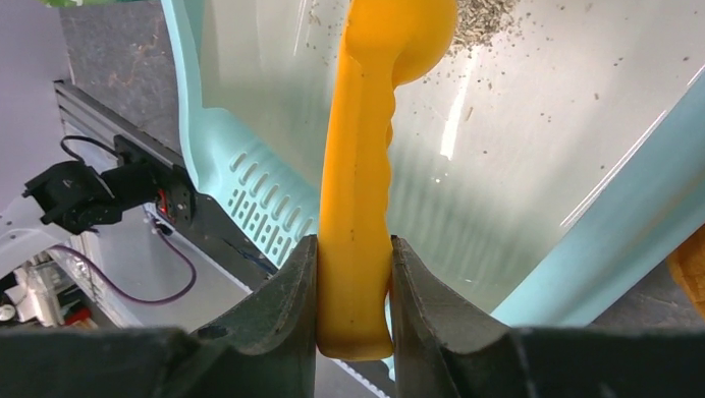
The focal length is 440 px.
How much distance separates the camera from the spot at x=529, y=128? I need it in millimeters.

Looks like 294 mm.

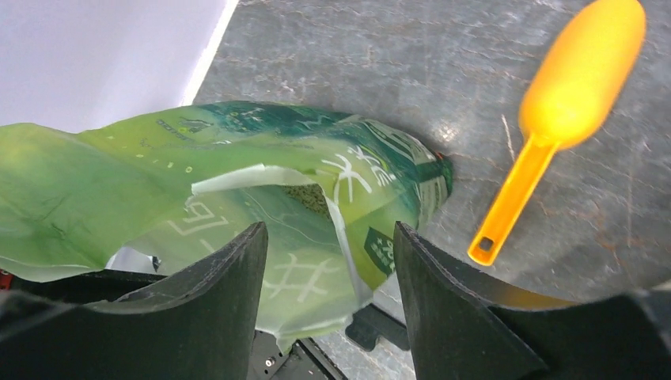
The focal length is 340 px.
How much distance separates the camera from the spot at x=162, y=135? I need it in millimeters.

Looks like 230 mm.

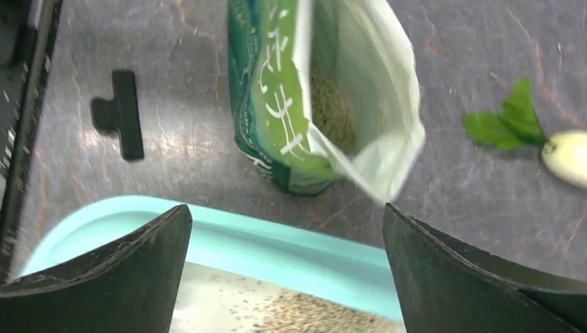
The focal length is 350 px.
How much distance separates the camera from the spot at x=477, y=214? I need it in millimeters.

Looks like 401 mm.

